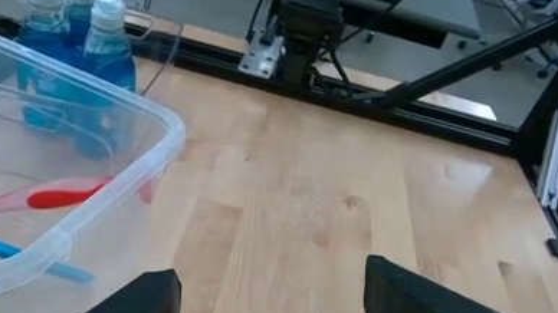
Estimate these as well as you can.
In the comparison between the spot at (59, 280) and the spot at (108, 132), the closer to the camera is the spot at (59, 280).
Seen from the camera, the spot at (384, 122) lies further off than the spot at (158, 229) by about 29.4 centimetres.
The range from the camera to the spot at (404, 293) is 8.6 centimetres.
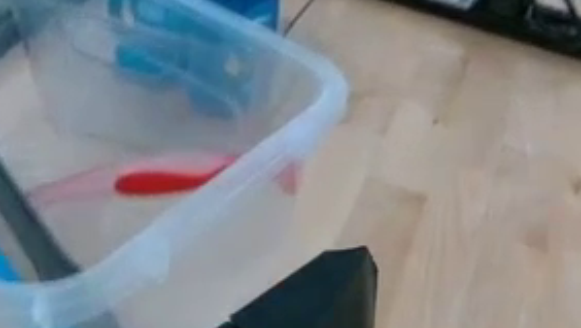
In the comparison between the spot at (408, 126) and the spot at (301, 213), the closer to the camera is the spot at (301, 213).
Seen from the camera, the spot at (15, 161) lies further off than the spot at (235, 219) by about 16.1 centimetres.
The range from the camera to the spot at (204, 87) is 40.1 centimetres.
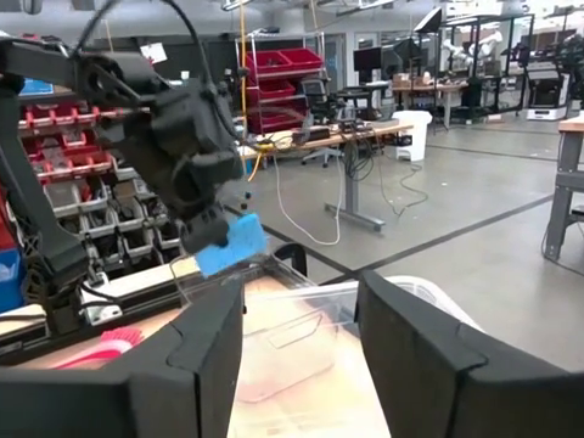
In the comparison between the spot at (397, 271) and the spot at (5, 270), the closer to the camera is the spot at (5, 270).
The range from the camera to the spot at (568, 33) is 554.4 centimetres.
